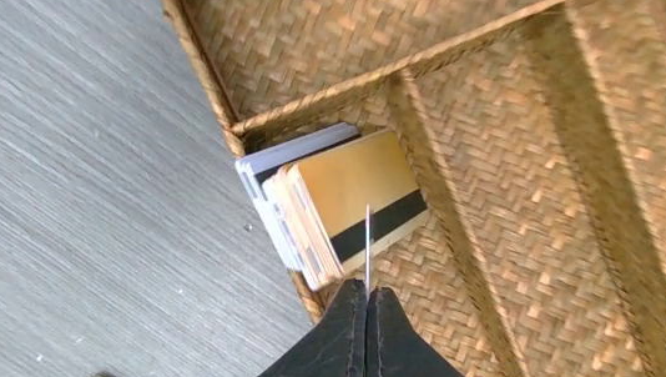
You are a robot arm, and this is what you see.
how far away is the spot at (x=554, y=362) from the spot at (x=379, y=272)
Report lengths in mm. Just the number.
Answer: 121
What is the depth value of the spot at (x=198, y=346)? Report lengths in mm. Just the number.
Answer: 308
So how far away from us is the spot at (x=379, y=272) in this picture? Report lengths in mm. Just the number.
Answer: 306
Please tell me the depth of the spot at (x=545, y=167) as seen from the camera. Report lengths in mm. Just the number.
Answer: 309
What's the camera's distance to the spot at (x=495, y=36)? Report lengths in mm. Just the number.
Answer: 288
